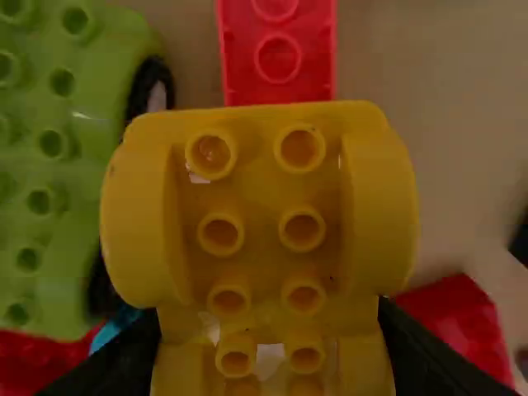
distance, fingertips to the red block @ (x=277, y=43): 7.7cm
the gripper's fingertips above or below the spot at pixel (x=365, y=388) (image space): above
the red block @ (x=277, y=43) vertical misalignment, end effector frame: up: 7.3cm
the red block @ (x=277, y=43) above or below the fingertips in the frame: above
